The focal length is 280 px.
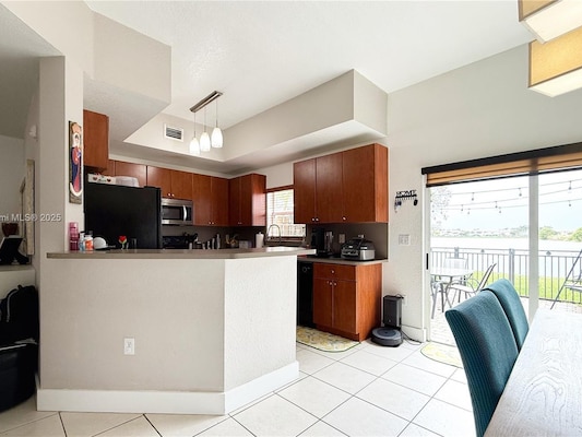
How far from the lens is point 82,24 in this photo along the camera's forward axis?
6.79 ft

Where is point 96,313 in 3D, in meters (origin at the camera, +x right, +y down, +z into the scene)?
(-1.40, 0.68, 1.94)

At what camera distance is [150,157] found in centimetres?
447

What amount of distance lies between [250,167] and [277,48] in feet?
9.01

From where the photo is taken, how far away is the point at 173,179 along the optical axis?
181 inches

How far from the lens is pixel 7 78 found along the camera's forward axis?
2.17 meters

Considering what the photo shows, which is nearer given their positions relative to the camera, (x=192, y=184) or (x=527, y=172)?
(x=527, y=172)

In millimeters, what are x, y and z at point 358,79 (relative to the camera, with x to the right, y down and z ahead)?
(750, -1578, 3285)

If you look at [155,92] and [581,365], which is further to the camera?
[155,92]

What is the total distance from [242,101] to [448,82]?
2456mm

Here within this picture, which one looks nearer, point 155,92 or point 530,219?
point 155,92

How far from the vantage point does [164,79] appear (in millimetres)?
2602

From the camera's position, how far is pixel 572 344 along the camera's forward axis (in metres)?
1.42

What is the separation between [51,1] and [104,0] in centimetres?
38

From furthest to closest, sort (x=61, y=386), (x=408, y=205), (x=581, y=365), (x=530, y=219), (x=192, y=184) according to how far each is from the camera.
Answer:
(x=192, y=184), (x=408, y=205), (x=530, y=219), (x=61, y=386), (x=581, y=365)

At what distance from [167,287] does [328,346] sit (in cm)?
207

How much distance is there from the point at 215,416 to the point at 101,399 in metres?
0.82

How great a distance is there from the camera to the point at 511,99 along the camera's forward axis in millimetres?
2939

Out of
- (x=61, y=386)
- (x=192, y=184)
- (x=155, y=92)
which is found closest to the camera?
(x=61, y=386)

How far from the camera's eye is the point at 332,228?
4.44 meters

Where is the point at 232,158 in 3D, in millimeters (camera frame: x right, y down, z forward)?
(-1007, -998, 4695)

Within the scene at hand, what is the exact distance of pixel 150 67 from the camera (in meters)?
2.51

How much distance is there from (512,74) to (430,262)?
2.08 m
